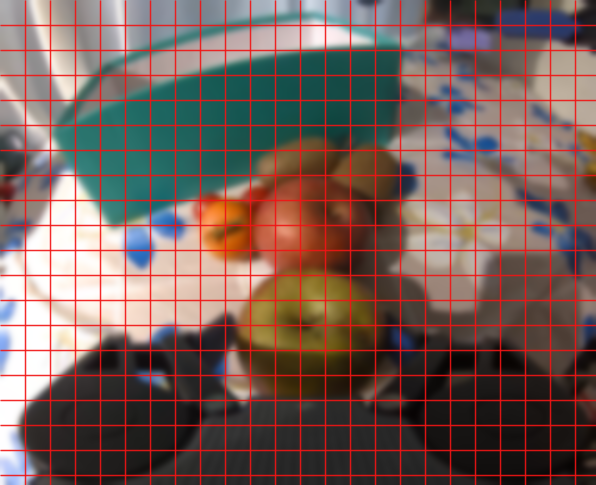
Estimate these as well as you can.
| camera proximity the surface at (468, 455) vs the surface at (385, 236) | The surface at (468, 455) |
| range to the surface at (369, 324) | 4 in |
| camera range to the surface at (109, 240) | 9 in |
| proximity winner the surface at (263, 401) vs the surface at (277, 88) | The surface at (263, 401) |
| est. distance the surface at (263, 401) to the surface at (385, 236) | 7 in |
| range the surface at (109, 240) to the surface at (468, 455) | 11 in |
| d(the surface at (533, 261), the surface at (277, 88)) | 10 in |
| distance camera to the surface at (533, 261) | 7 in |
